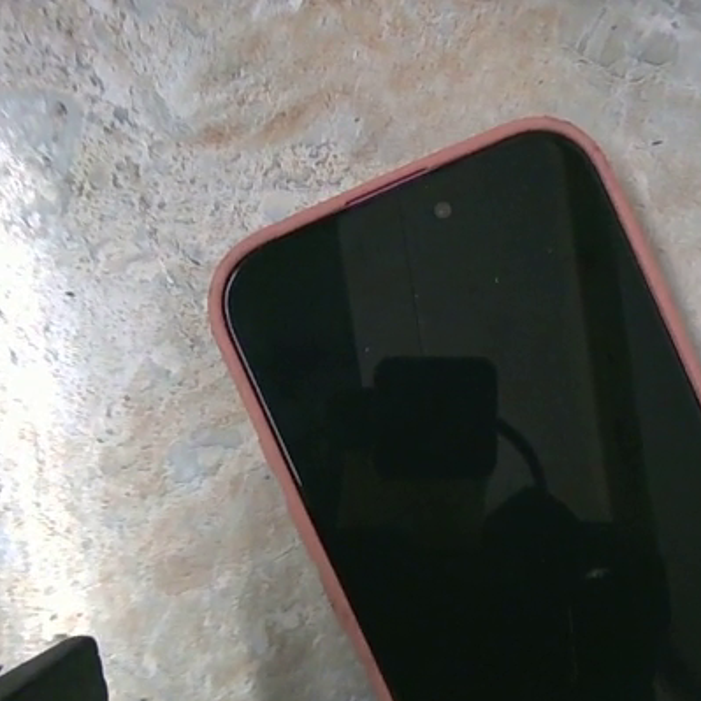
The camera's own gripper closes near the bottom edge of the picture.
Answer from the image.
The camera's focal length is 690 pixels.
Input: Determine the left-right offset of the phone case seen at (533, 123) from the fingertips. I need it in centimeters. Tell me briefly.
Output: 1.6 cm right, approximately.
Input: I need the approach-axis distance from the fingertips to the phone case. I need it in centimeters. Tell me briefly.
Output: Something like 5.8 cm.
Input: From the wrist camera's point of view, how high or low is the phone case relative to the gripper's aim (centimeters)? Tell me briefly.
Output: Jog 6.7 cm up.
